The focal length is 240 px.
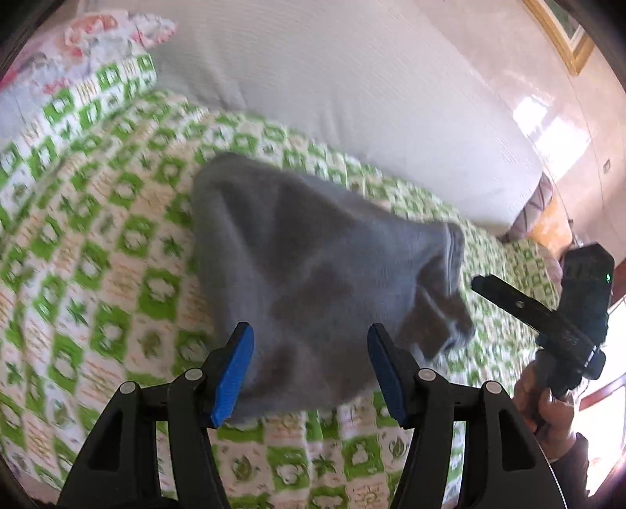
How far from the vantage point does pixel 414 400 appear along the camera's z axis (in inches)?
2.51

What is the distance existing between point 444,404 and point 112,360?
20.4cm

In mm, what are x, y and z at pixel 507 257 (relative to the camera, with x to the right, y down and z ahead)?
(599, -23, 552)

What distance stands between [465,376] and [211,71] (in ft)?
2.052

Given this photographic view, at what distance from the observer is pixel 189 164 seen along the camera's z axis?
0.238m

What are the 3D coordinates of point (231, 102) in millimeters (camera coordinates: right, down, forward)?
(-142, -290, 345)

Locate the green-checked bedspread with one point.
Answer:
[98,274]

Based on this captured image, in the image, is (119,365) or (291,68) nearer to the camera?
(119,365)

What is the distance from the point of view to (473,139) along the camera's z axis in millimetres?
425

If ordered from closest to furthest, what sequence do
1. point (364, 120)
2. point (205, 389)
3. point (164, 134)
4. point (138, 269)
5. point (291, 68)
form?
point (205, 389), point (138, 269), point (164, 134), point (291, 68), point (364, 120)

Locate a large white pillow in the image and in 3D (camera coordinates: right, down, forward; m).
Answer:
(333, 90), at (0.040, -0.309, 0.347)

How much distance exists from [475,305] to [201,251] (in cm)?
40.8

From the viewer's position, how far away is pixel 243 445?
140mm

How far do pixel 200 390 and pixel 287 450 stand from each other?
0.139 metres

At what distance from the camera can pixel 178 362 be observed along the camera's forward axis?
153 millimetres

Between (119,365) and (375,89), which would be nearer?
(119,365)

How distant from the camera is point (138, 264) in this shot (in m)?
0.171

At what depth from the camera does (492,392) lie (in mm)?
57

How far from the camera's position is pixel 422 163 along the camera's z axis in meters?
0.470
